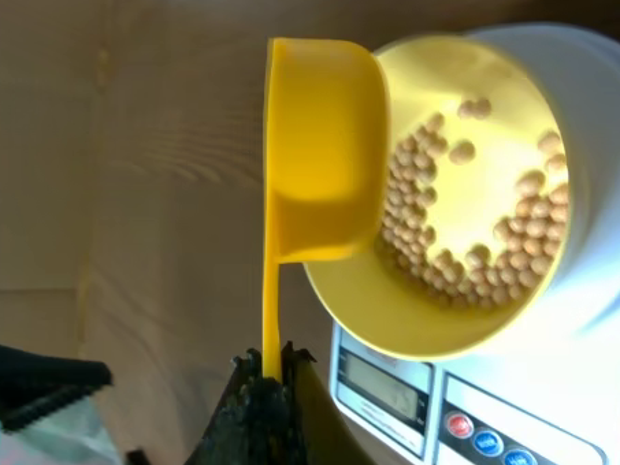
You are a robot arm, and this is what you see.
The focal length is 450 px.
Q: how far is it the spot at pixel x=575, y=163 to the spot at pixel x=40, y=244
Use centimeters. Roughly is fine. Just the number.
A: 87
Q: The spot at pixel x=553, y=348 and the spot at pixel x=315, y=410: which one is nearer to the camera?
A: spot at pixel x=315, y=410
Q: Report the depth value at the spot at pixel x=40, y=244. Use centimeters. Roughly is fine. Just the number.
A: 78
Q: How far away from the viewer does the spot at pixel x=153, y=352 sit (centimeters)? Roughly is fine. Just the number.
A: 56
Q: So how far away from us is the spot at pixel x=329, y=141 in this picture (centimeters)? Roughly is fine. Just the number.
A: 11
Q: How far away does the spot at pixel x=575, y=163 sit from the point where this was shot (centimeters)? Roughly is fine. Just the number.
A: 13
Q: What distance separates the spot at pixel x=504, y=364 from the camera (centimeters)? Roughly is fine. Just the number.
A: 20
